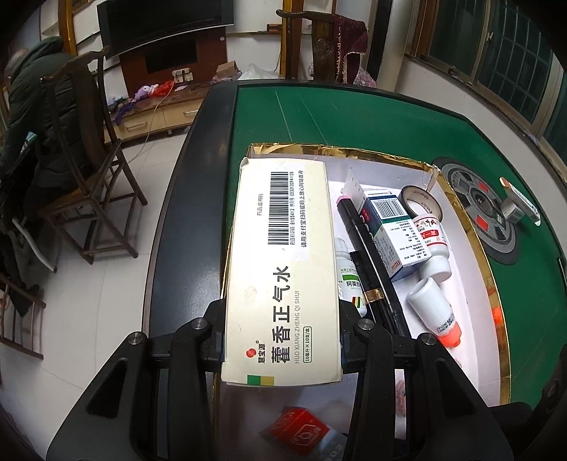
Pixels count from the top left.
In the comparison between the gold-rimmed tray at pixel column 460, row 227 and the medicine carton at pixel column 283, row 262, the closer to the camera is the medicine carton.
The spot at column 268, row 244 lies at roughly 9.2 centimeters from the camera.
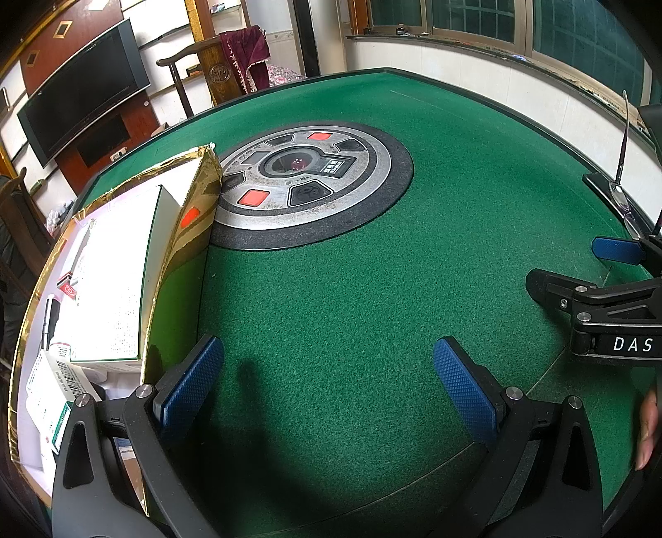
In the comparison between the spot at column 262, row 402 and the spot at column 329, row 299, the closer to the camera is the spot at column 262, row 402.
The gold-lined open box at pixel column 173, row 248 lies at roughly 13.0 centimeters from the camera.
